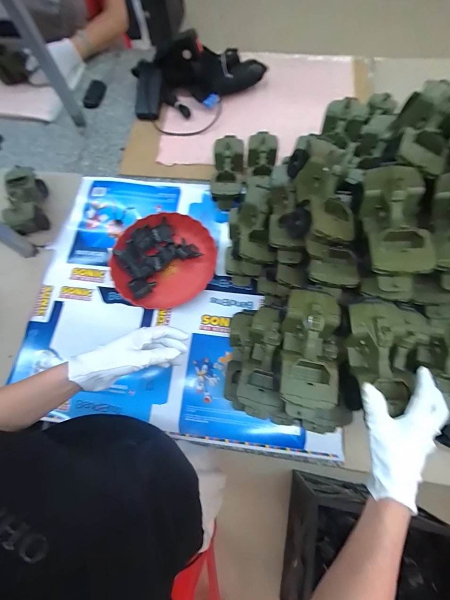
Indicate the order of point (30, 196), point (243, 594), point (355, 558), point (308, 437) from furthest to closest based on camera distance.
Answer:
point (243, 594), point (30, 196), point (308, 437), point (355, 558)

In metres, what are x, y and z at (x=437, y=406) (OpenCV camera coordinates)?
(0.270, 0.136, 0.346)

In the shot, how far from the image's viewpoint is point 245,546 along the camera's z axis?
3.637ft

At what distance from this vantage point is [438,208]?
16.71 inches

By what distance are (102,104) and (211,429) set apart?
3.229ft

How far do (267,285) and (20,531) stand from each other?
1.584 feet

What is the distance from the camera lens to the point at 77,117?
0.816m

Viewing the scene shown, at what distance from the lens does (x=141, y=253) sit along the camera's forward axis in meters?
0.655

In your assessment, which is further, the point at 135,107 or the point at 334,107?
the point at 135,107

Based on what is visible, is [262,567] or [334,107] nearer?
[334,107]

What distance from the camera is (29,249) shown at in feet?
2.206

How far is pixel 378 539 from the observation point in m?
0.289

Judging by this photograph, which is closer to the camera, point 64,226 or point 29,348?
point 29,348

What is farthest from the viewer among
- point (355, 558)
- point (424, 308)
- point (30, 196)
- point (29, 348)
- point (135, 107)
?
point (135, 107)

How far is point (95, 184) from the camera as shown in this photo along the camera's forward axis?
2.463 feet

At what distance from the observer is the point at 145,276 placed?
640 mm

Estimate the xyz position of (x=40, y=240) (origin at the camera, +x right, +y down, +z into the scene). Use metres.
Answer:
(-0.482, -0.155, 0.711)

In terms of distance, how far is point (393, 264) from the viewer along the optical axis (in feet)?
1.210

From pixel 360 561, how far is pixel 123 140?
3.299 feet

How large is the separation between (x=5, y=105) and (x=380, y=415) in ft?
4.057

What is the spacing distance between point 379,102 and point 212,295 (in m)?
0.668

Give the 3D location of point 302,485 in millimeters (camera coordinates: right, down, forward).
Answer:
(286, 682, 1002)

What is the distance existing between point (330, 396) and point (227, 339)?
0.275 meters
